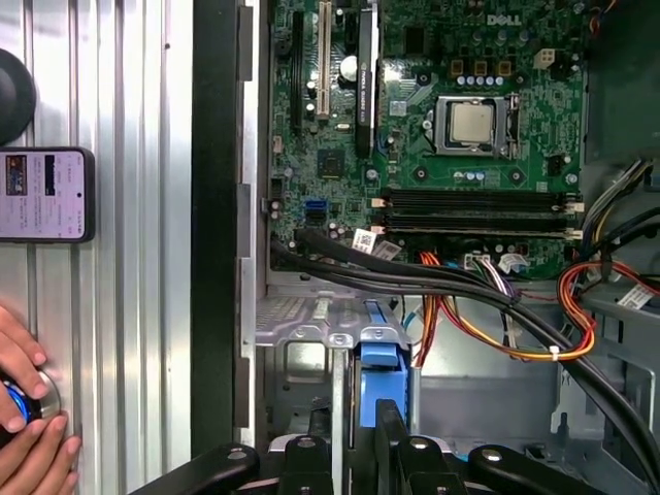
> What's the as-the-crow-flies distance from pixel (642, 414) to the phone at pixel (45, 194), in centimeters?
Around 47.9 cm.
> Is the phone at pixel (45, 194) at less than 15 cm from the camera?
No.
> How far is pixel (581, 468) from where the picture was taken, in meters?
Around 0.313 m.
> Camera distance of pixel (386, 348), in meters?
Around 0.189 m.
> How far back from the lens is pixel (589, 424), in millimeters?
Around 286 mm.
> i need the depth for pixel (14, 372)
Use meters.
Around 0.331 m.
